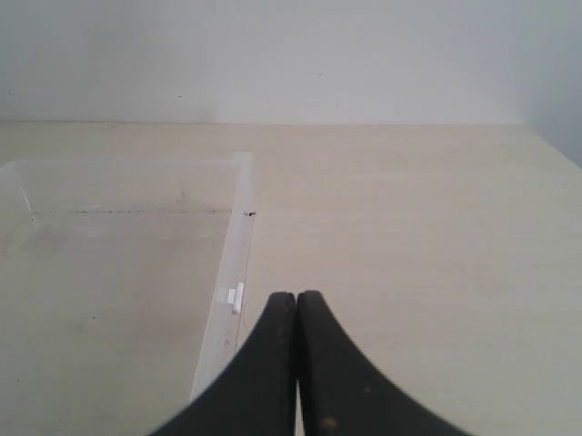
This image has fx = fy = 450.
depth of pixel (76,288)
[A] 34.4 centimetres
[B] 52.6 centimetres
A
Where along the depth axis is pixel (454,169), counting from the camera?
[A] 33.9 centimetres
[B] 53.7 centimetres
[C] 21.5 centimetres
B
What's the distance to pixel (359,33) from the camera position?
[A] 57.6 centimetres
[B] 87.0 centimetres
A
If I'm looking through this camera, how far away is pixel (44,278)?
[A] 34.5 centimetres
[B] 99.9 centimetres
[C] 58.7 centimetres
A
How far into the scene is pixel (309,68), counting from the camera?
[A] 60.2 centimetres
[B] 40.6 centimetres
A
At what distance from the camera does pixel (391,59) appear?
[A] 95.8 centimetres
[B] 59.7 centimetres
B
